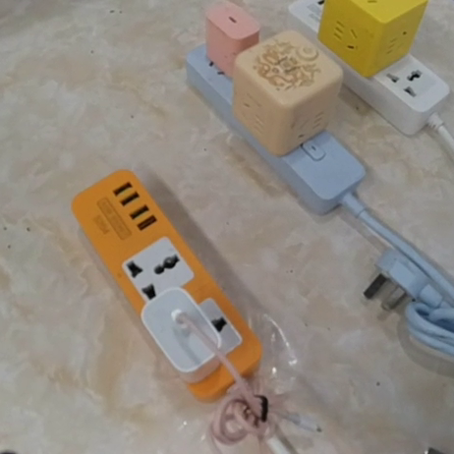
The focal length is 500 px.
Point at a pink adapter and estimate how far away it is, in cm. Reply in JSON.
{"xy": [233, 30], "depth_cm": 35.3}
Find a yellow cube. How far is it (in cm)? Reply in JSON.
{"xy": [370, 21], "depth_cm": 34.5}
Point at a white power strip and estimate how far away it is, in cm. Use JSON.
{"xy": [405, 92], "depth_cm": 38.7}
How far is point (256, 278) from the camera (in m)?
0.339
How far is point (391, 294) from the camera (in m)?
0.330
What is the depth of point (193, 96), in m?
0.412
